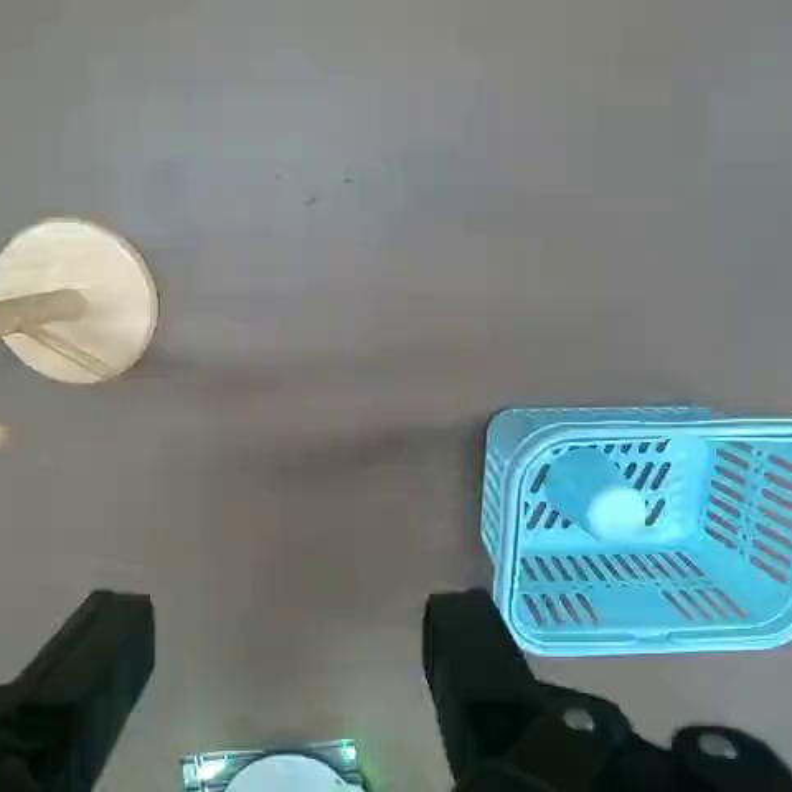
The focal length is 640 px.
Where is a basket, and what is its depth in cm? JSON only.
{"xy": [721, 570], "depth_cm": 61.6}
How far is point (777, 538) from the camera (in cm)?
56.5
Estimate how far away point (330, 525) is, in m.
0.659
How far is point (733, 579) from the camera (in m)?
0.600
